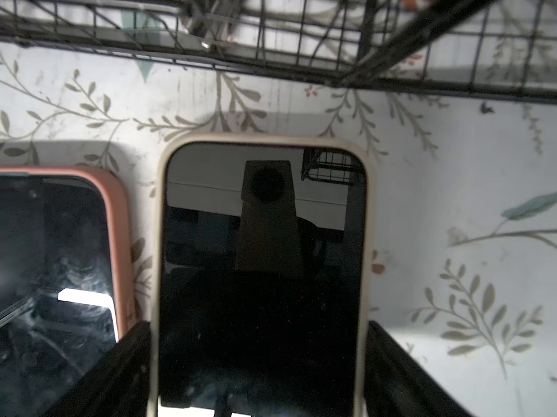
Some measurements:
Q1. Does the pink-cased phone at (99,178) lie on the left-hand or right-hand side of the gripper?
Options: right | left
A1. left

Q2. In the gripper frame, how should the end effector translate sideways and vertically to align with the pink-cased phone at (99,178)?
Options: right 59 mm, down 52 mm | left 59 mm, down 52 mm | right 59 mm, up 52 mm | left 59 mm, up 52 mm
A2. left 59 mm, up 52 mm

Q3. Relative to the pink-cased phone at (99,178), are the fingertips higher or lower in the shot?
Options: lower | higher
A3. lower

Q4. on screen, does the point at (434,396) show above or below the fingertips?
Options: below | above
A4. below

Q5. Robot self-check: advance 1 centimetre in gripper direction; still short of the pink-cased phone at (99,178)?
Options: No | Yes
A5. Yes

